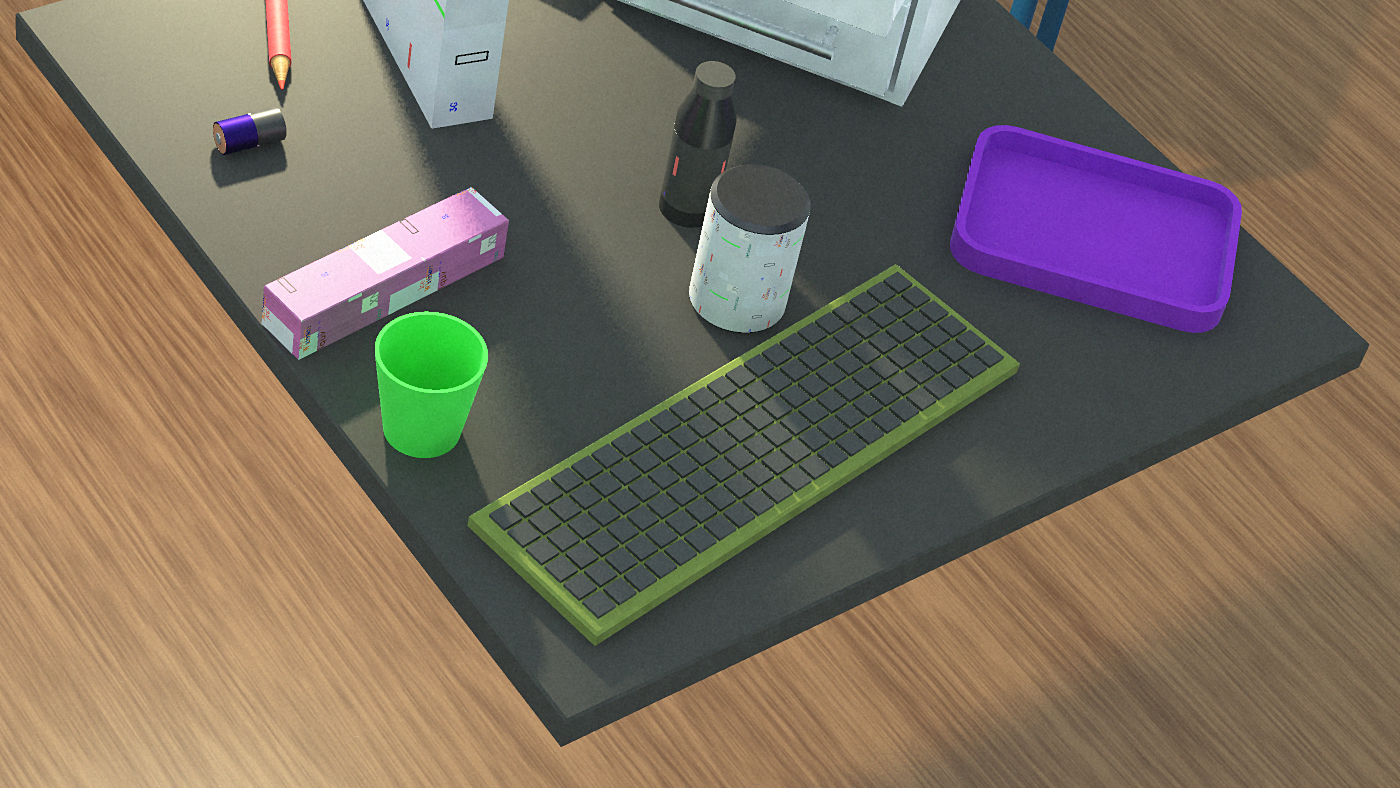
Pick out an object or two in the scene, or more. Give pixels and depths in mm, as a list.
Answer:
- battery [249, 130]: 2090 mm
- can [749, 248]: 1988 mm

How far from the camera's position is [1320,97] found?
3828 mm

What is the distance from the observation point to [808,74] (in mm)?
2279

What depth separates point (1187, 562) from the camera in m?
3.178

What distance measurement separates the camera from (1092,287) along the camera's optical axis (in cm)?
212.5

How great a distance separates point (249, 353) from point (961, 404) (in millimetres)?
1347

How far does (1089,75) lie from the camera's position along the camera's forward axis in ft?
12.402

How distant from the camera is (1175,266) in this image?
2.181 m

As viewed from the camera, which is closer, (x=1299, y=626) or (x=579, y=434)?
(x=579, y=434)

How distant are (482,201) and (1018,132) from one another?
1.523 feet

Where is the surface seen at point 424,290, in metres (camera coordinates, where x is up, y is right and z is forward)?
(0.076, -0.203, 2.022)

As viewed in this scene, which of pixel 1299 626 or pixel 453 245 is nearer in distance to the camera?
pixel 453 245

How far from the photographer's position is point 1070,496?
79.37 inches

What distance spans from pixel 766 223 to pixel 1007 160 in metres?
0.336

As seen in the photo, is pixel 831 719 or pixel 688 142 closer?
pixel 688 142

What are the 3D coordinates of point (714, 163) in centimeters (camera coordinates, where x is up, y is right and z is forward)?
(17.5, 1.1, 208.2)

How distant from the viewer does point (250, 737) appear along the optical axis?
280.3cm

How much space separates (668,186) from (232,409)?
1.131 metres
